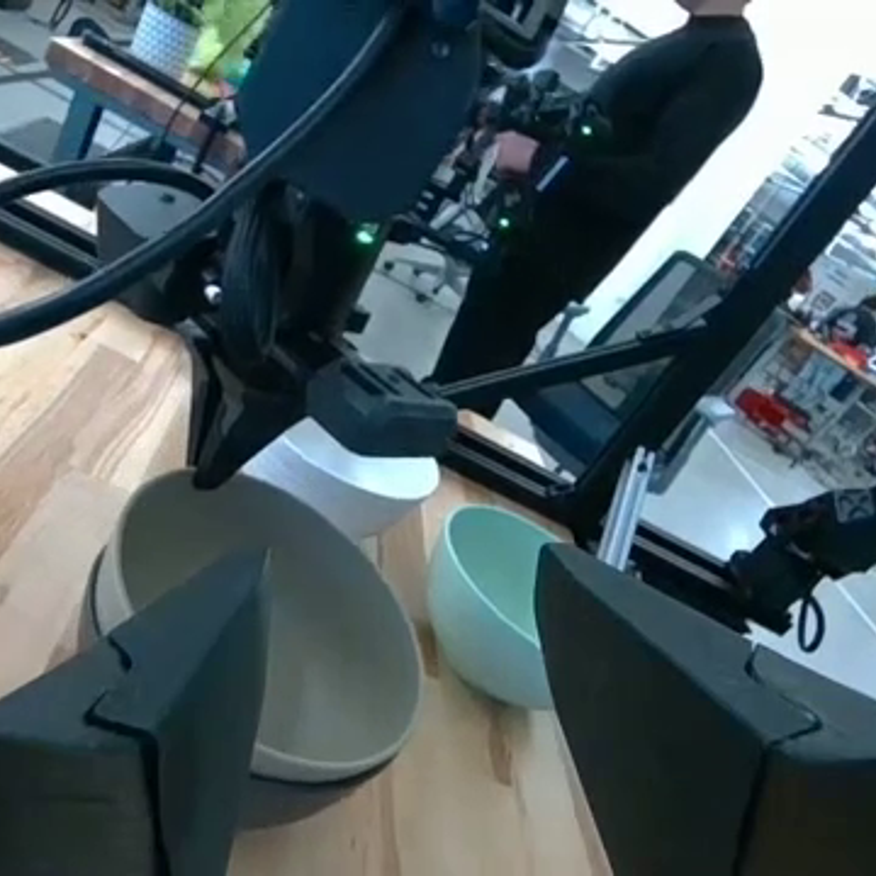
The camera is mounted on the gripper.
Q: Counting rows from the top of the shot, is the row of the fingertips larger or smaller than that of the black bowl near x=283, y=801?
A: Smaller.
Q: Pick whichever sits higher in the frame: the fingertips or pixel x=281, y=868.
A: The fingertips.
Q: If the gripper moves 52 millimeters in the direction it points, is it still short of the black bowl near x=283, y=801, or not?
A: Yes.
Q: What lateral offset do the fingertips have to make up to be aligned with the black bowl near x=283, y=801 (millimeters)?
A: Left 32 millimeters.
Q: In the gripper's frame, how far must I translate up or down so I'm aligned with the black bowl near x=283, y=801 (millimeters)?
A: Down 154 millimeters.
